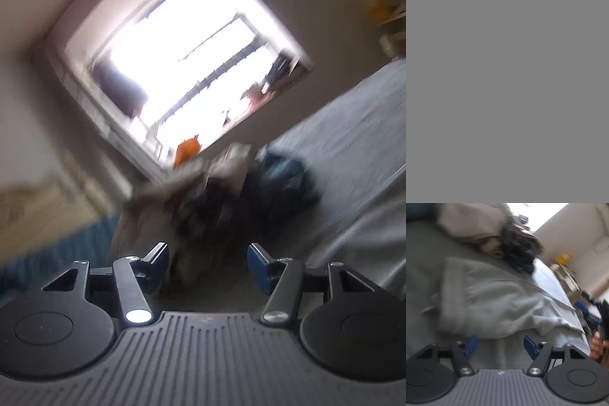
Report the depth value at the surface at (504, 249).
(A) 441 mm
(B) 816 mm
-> (A) 441 mm
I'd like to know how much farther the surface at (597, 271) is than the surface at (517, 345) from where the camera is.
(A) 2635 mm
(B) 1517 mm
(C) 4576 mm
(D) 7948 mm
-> (B) 1517 mm
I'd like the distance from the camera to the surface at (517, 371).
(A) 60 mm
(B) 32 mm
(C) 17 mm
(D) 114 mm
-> (A) 60 mm
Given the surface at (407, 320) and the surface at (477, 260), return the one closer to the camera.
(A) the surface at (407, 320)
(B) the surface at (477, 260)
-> (A) the surface at (407, 320)
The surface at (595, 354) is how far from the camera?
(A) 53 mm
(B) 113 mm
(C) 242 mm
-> (C) 242 mm
